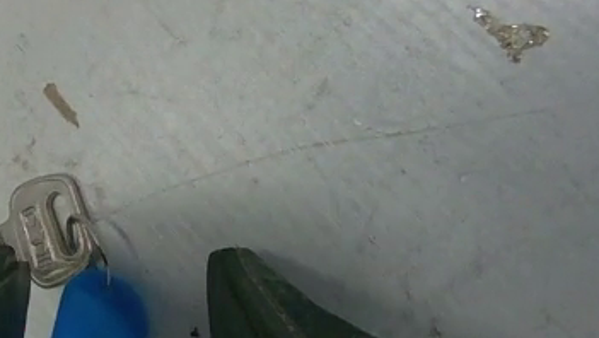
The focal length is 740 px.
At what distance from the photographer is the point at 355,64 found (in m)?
0.141

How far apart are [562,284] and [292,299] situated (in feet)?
0.166

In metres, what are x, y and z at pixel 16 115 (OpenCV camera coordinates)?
(-0.066, -0.013, 0.164)

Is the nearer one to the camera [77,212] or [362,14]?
[362,14]

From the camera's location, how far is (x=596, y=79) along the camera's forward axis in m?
0.131

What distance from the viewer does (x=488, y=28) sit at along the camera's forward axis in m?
0.135

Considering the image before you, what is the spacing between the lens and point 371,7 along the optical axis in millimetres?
139

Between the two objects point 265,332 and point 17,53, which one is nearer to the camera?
point 265,332

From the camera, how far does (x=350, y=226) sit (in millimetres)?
145

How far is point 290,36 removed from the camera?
144mm

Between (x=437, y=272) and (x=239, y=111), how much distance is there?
47 millimetres

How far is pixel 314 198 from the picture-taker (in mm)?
146

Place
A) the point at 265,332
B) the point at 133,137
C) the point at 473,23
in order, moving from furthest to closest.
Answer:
the point at 133,137
the point at 473,23
the point at 265,332

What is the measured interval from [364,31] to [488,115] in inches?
1.02

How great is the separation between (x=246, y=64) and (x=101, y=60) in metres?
0.033

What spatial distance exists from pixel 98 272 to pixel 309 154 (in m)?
0.055

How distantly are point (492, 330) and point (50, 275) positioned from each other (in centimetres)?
9.3

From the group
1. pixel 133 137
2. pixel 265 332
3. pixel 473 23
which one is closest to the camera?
pixel 265 332

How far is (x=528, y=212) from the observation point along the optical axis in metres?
0.136

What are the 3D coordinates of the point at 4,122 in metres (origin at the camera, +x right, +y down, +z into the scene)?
(-0.069, -0.011, 0.166)

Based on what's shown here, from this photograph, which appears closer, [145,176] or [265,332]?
[265,332]

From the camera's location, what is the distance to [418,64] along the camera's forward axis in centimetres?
13.8

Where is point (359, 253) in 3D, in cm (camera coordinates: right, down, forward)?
(1.0, 1.6, 14.5)
